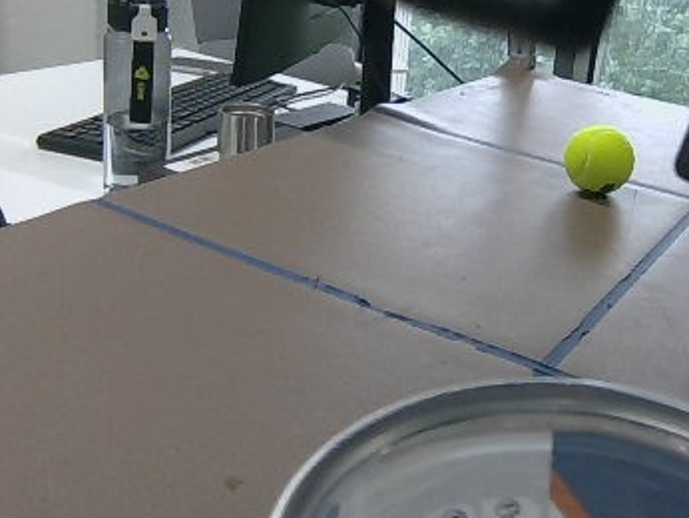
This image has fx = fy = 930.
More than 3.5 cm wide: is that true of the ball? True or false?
true
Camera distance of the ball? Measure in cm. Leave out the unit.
87.8
